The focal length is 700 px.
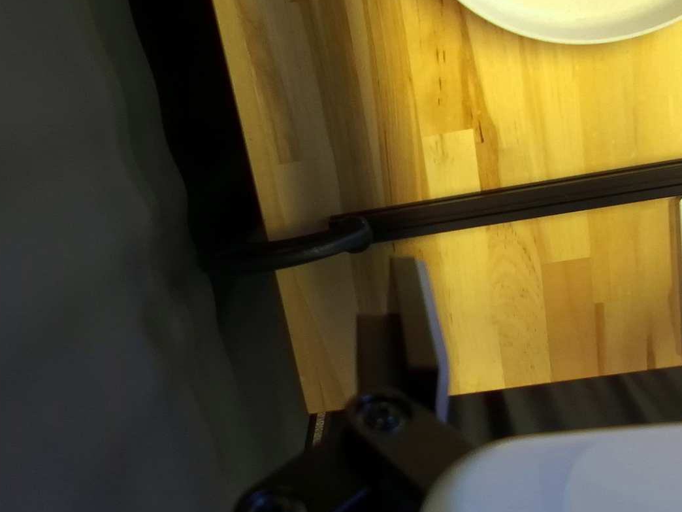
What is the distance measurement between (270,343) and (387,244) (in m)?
0.19

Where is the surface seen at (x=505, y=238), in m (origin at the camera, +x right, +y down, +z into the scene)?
(0.116, -0.012, 0.492)

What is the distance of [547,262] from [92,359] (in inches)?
12.38

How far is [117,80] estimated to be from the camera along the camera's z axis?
529mm

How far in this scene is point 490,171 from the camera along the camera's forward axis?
0.48 meters

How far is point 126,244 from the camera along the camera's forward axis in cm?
50.3

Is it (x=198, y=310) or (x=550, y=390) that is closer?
(x=550, y=390)

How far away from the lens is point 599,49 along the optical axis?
0.45m

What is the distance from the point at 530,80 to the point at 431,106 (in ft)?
0.21

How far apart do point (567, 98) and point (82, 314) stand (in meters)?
0.34

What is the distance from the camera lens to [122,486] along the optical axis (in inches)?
17.37

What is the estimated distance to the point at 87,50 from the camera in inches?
19.50

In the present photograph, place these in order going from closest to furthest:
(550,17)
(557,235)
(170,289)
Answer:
(550,17)
(557,235)
(170,289)

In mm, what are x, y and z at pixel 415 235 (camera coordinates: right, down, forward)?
(52, -14, 490)

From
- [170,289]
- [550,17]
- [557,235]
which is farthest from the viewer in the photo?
[170,289]

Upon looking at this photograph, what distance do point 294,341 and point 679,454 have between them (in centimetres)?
46.1

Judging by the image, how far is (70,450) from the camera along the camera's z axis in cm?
39.7

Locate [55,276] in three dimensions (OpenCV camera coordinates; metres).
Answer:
(-0.170, 0.012, 0.412)

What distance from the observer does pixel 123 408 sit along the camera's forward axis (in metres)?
0.46

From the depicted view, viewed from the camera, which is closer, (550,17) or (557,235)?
(550,17)

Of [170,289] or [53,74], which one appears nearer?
[53,74]

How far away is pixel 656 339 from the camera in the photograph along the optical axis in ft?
1.67

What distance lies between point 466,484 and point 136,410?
43.9cm
